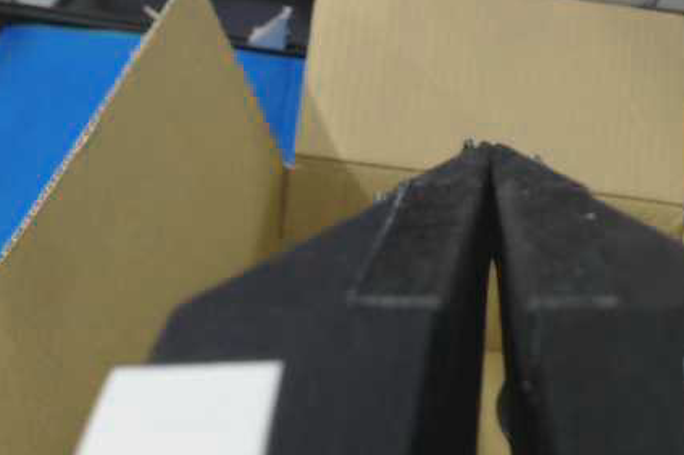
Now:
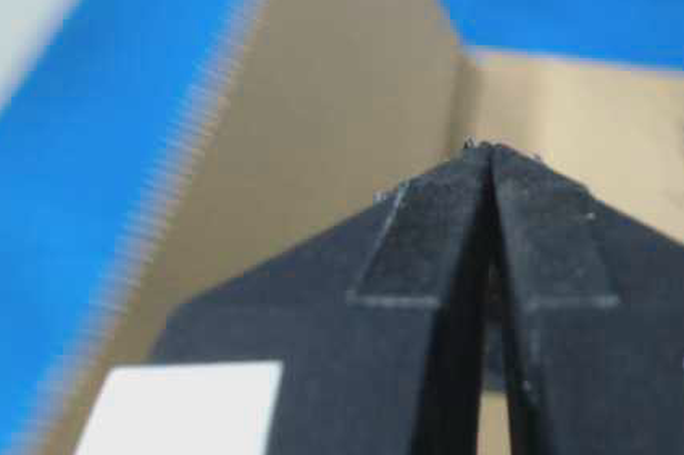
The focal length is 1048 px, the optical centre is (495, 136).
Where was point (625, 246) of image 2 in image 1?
on the gripper
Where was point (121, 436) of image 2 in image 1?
on the gripper
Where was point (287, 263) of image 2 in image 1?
on the gripper
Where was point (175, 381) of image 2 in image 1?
on the gripper
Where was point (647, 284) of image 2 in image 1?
on the gripper
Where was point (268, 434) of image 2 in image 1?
on the gripper
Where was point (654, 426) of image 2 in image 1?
on the gripper
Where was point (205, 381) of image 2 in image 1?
on the gripper
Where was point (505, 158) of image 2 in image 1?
on the gripper
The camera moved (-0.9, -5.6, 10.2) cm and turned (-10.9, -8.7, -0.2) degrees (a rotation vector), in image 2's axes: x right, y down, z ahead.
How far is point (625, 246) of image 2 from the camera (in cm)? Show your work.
Same point in image 1: it moves with the camera, so can't triangulate
Depth ≈ 11.0 cm
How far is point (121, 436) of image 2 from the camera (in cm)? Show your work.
Same point in image 1: it moves with the camera, so can't triangulate
Depth ≈ 7.8 cm
